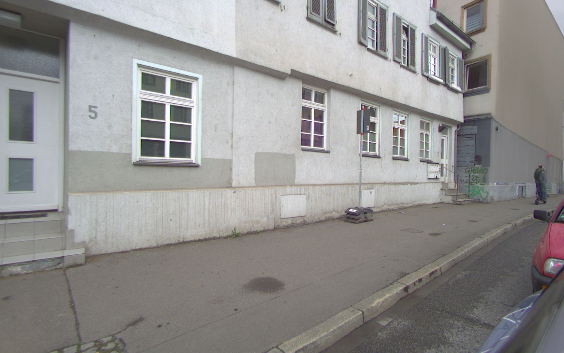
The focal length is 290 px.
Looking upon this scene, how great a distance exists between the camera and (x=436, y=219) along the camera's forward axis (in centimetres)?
838

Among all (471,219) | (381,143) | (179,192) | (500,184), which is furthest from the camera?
(500,184)

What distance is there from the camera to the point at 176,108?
5.39 m

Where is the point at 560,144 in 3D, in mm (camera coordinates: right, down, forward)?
(16966, -1634, 17559)

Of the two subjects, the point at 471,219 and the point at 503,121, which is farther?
the point at 503,121

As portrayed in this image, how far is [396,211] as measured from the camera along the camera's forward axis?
31.1 feet

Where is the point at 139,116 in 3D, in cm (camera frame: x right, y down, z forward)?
(-238, -93, 500)

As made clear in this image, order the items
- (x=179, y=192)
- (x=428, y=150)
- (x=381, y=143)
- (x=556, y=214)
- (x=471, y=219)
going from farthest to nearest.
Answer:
(x=428, y=150) → (x=381, y=143) → (x=471, y=219) → (x=179, y=192) → (x=556, y=214)

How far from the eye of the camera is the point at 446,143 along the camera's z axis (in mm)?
13399

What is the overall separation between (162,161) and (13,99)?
3243mm

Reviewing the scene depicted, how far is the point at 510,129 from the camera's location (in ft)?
46.3

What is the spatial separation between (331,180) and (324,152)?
788 millimetres

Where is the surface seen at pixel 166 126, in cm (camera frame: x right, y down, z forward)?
(-203, -81, 528)

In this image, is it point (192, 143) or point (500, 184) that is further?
point (500, 184)

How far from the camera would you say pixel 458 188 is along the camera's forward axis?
1304cm

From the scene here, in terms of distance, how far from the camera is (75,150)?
4.35 meters

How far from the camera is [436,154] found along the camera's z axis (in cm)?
1231

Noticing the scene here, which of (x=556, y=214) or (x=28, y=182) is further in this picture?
(x=28, y=182)

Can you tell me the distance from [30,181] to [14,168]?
280 millimetres

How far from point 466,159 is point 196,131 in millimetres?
13689

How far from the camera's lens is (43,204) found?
486 cm

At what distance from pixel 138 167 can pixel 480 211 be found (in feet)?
35.4

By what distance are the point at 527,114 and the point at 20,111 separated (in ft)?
65.7
